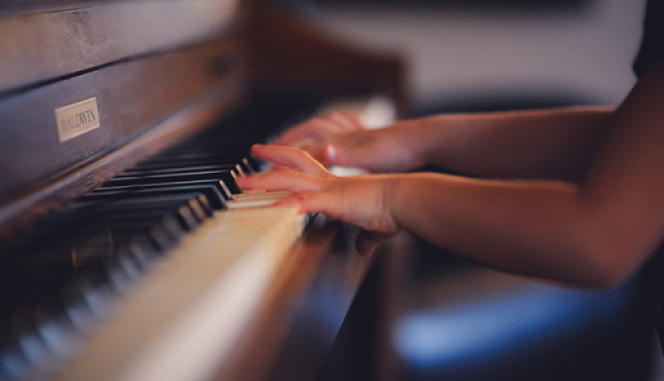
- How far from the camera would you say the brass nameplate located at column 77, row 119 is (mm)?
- Somewhere near 518 millimetres.
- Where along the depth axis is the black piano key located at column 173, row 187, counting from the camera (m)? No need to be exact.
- Close to 0.50 metres.
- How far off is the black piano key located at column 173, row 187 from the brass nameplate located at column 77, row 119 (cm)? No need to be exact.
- About 7 centimetres.
